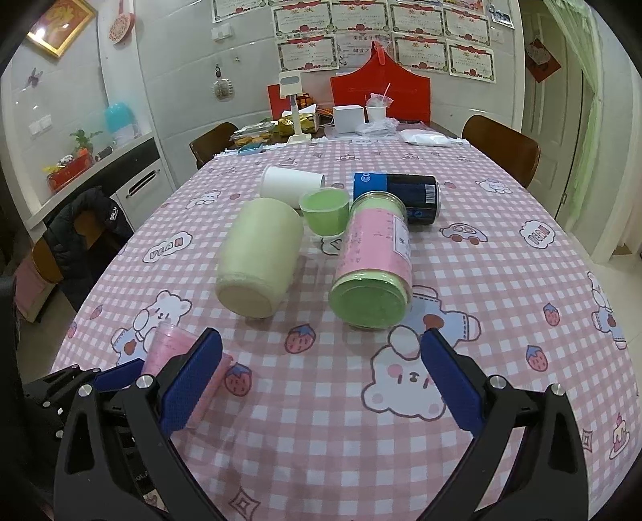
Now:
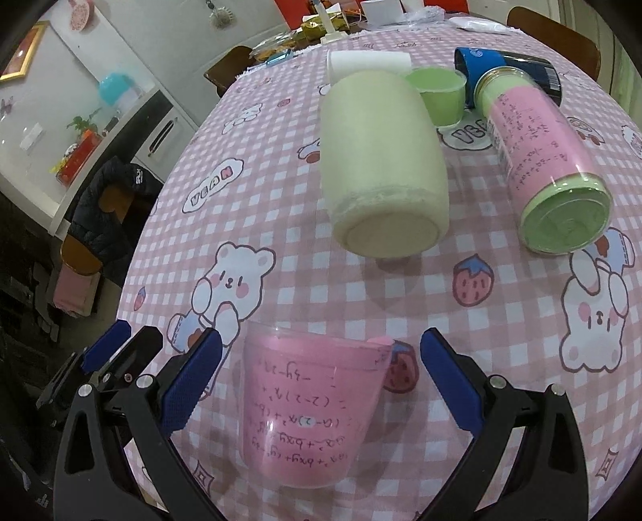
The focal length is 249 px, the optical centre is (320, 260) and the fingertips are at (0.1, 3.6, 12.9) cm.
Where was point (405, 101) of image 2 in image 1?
[276, 222]
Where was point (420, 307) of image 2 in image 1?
[261, 349]
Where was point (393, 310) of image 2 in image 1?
[245, 348]
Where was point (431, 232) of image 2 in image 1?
[265, 304]
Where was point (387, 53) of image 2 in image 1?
[309, 172]
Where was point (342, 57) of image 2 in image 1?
[271, 175]
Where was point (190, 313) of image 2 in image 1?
[130, 329]
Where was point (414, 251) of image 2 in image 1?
[261, 315]
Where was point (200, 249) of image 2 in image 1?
[147, 290]
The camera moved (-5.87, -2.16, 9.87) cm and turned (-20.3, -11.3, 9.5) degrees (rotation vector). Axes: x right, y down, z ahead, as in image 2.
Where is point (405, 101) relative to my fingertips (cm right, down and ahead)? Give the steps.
Same point in image 1: (276, 222)
Lens distortion: too large to triangulate
Depth by eye ~ 11.3 cm
Right of the camera ~ 4.8 cm
Down from the camera ~ -9.0 cm
Offset = (right, down, depth) - fingertips = (4.8, -9.0, 11.3) - (0.1, 3.6, 12.9) = (4.7, -12.6, -1.6) cm
Would the fingertips close on that exact spot? no
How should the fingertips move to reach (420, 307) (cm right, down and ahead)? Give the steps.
Same point in image 1: (261, 349)
Lens distortion: too large to triangulate
Depth by eye ~ 13.1 cm
Right of the camera ~ 5.6 cm
Down from the camera ~ 2.6 cm
Offset = (right, down, depth) - fingertips = (5.6, 2.6, 13.1) - (0.1, 3.6, 12.9) = (5.5, -1.0, 0.2) cm
Would the fingertips close on that exact spot? no
